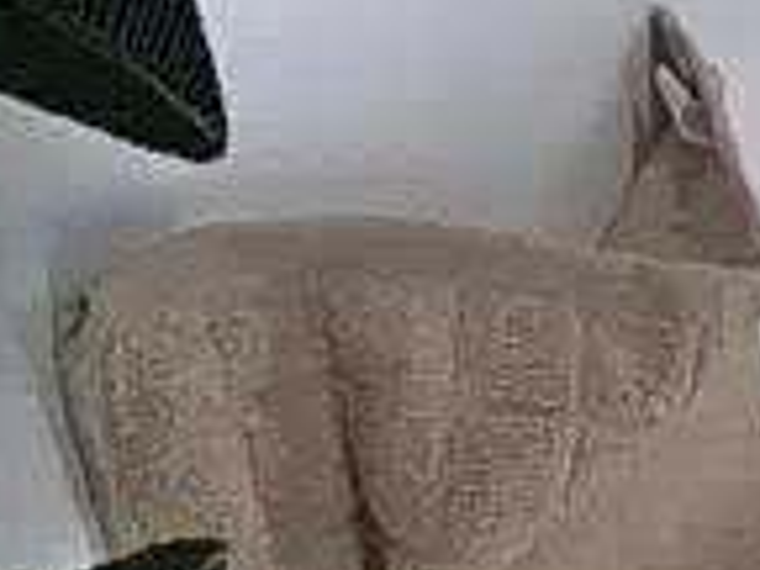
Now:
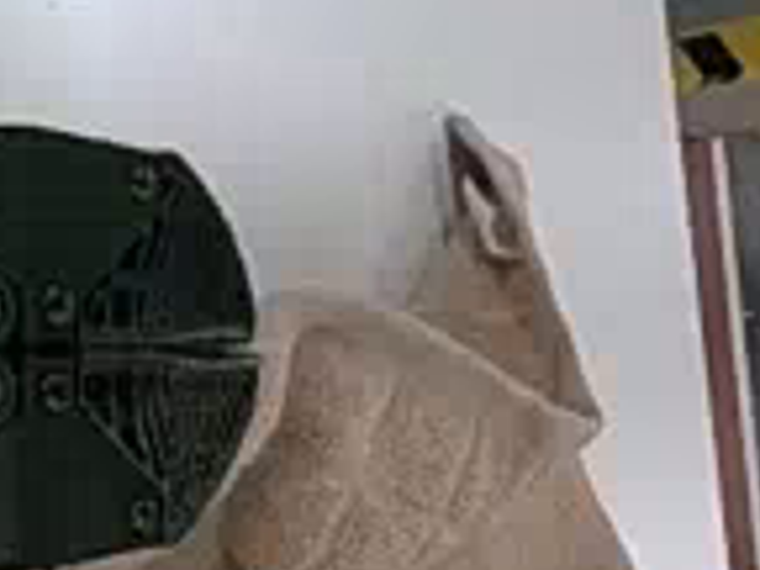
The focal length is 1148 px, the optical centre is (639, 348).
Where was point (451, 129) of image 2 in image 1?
[654, 20]
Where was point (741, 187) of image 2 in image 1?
out of view
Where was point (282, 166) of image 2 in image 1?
[518, 44]
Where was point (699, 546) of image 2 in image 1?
out of view
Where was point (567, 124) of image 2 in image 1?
out of view
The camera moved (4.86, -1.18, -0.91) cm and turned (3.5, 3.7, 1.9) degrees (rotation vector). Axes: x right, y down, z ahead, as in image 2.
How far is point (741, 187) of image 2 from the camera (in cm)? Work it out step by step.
Same point in image 1: out of view, so can't triangulate
Estimated depth: about 344.3 cm
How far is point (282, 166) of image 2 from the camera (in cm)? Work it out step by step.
Same point in image 1: (518, 44)
Lens distortion: small
Without the rotation = (518, 44) rotated by (-3.5, -3.7, -1.9) degrees = (436, 121)
Disparity in x = 436 - 282 = 154 px
Pixels from centre = 436 - 639 = -203 px
Depth = (focal length * move right - pixels from centre * move ahead) / disparity = (1148 * 4.86 - (-203) * (-0.91)) / 154 = (5579.28 - 184.73) / 154 = 5394.55 / 154 = 35.0 cm
